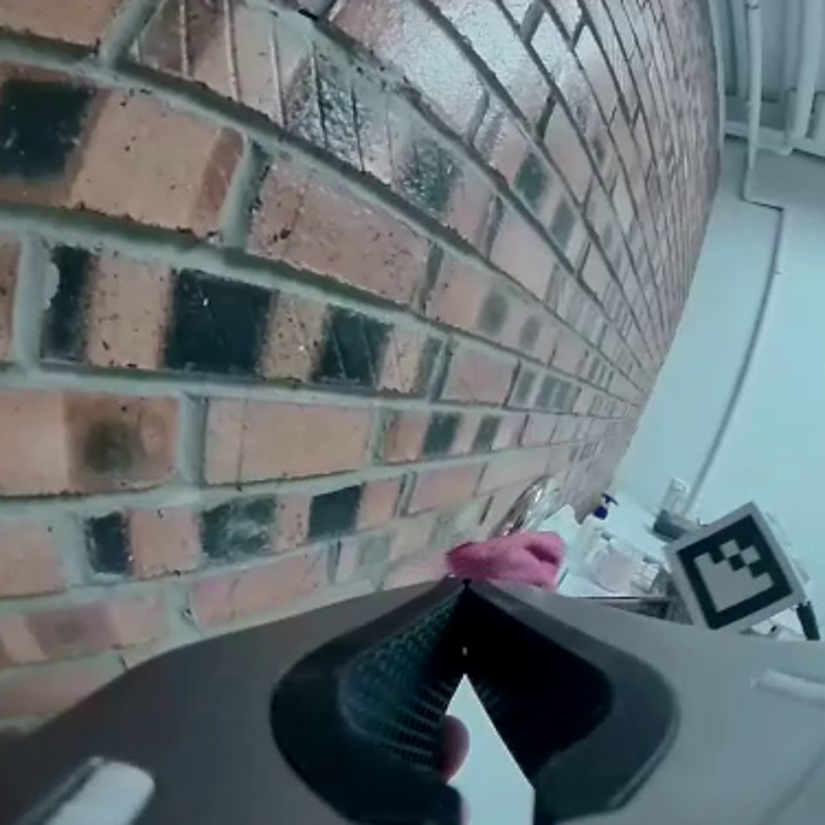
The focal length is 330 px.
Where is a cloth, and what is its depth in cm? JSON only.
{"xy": [510, 558], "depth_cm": 26.7}
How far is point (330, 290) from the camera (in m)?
0.16
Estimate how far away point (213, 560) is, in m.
0.17
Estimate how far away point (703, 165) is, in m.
0.76
